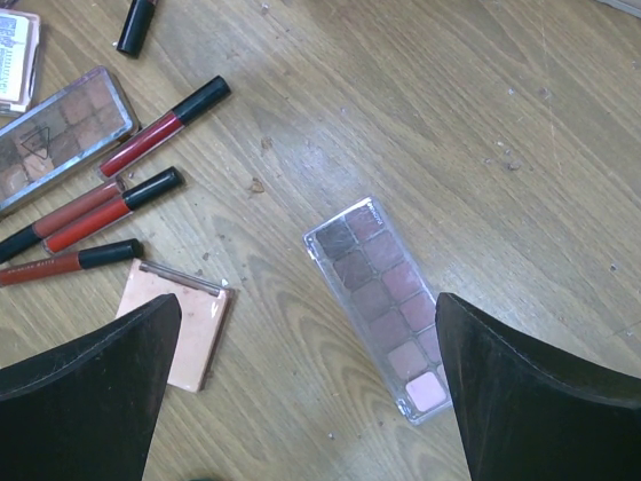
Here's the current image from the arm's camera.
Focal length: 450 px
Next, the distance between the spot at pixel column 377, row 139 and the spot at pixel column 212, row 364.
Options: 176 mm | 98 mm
176 mm
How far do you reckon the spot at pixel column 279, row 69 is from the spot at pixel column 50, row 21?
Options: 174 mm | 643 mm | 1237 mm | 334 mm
174 mm
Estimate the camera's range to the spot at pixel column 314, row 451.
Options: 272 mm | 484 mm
272 mm
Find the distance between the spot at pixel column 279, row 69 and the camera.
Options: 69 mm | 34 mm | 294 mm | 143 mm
294 mm
